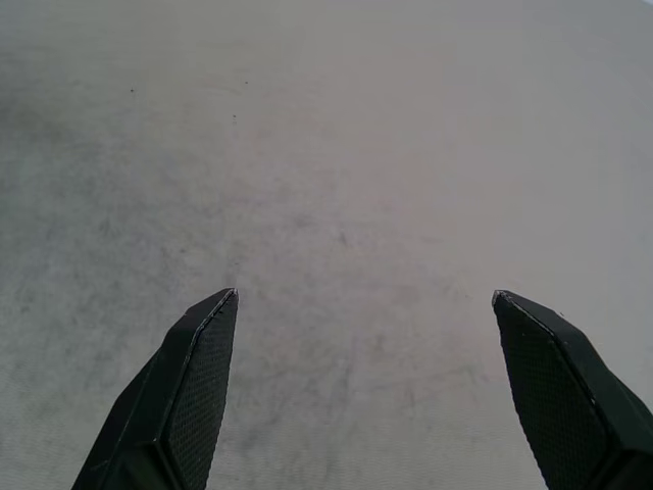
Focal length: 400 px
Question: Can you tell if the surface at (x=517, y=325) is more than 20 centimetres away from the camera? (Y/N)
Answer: N.

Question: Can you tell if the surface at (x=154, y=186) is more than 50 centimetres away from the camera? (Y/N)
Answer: N.

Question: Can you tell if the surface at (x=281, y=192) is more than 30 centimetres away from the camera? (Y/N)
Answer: N.

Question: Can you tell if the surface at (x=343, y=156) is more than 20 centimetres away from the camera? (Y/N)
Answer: Y.

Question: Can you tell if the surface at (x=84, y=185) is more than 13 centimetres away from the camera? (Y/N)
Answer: Y.

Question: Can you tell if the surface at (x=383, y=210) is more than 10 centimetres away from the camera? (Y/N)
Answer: Y.

